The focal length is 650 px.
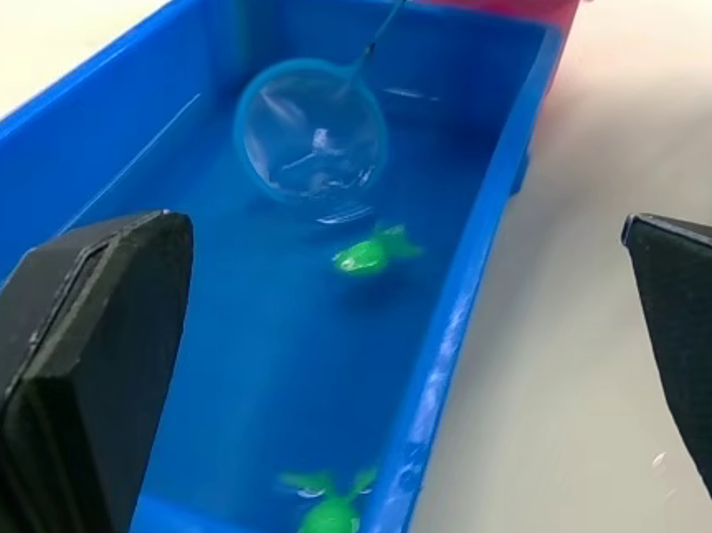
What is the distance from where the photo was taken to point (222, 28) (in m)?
0.343

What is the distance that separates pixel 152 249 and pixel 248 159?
0.715ft

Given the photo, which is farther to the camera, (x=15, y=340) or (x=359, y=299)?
(x=359, y=299)

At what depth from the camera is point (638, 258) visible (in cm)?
9.6

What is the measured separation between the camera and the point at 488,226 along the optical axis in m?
0.177

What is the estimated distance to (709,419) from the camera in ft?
0.249

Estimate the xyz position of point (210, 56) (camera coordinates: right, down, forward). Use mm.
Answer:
(-77, -111, 341)

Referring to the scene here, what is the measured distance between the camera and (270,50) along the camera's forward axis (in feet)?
1.170

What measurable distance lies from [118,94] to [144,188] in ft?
0.145

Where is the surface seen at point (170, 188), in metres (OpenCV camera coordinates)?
(-0.086, -0.036, 0.302)

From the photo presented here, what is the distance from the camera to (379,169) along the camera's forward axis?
29.9cm

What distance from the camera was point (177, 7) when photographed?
30.8cm

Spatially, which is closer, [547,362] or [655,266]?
[655,266]

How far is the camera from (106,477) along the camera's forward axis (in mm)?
65

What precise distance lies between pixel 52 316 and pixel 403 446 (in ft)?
0.277

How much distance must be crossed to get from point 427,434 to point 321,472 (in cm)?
5.9

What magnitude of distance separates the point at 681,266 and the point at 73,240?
0.246 ft

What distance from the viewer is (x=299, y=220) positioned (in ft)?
0.928

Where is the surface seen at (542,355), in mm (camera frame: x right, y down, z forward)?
(71, 34, 243)

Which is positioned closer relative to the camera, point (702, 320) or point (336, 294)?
point (702, 320)

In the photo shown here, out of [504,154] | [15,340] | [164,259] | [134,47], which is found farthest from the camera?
[134,47]

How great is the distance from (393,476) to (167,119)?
0.247 metres

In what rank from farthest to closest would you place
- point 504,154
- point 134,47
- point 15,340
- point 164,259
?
point 134,47 > point 504,154 > point 164,259 > point 15,340
